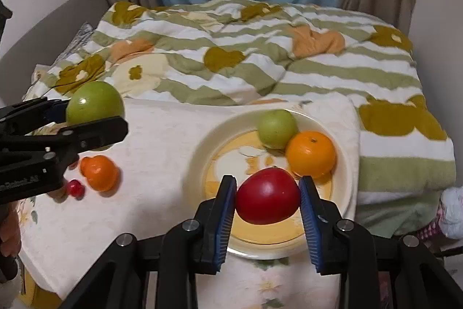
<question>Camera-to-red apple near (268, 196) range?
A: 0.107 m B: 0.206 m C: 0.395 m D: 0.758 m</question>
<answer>A</answer>
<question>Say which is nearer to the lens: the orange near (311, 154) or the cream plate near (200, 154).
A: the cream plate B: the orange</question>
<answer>B</answer>
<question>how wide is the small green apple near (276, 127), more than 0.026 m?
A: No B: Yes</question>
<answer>B</answer>
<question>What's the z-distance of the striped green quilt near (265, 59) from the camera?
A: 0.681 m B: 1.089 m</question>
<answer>A</answer>
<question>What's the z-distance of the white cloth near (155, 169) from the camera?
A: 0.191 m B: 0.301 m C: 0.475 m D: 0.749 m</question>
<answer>B</answer>
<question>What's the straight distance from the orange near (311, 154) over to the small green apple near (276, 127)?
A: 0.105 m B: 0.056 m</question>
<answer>B</answer>
